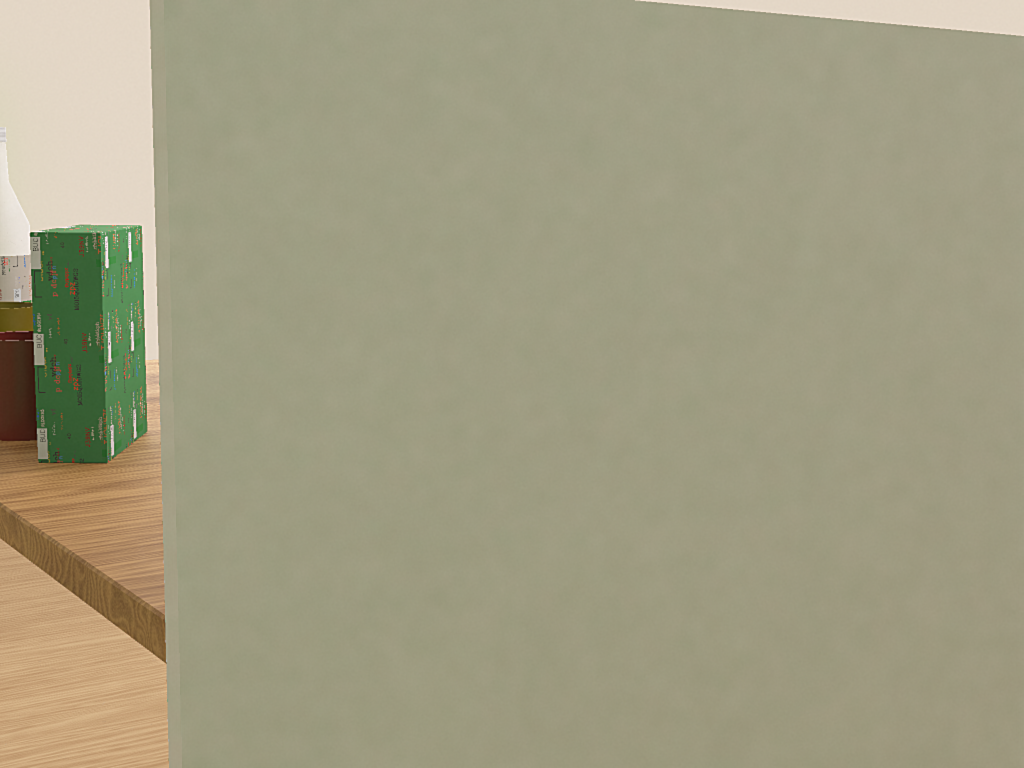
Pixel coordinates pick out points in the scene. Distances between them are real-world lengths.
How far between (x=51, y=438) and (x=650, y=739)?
59.9 cm

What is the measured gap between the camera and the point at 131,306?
137.5cm

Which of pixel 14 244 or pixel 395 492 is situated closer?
pixel 395 492

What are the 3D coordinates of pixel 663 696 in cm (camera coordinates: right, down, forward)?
(10.7, 22.0, 103.3)

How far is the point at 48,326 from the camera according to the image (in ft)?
4.180

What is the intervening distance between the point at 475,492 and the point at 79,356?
0.513 metres

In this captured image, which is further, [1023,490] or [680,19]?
[1023,490]

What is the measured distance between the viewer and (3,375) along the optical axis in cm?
138.2

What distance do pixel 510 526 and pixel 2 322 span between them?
0.906 m

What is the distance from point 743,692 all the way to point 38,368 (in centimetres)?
66.2

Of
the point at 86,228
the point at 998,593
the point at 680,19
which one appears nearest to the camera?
the point at 680,19

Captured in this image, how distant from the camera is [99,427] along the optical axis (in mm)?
1288

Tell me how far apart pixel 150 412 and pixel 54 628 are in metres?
1.926

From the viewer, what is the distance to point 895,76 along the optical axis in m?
1.086

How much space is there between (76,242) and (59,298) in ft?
0.168

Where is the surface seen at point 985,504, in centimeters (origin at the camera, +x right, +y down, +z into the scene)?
(39.1, 10.0, 121.3)

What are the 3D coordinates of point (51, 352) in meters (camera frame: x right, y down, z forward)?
(-0.401, -0.027, 1.277)

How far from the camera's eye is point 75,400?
128.4cm

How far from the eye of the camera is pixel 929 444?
116.2 cm

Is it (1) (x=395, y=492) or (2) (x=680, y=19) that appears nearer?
(1) (x=395, y=492)

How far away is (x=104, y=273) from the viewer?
127.7 centimetres

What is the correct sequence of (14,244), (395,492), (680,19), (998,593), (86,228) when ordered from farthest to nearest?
(14,244), (86,228), (998,593), (680,19), (395,492)

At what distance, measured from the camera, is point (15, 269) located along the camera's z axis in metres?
1.749
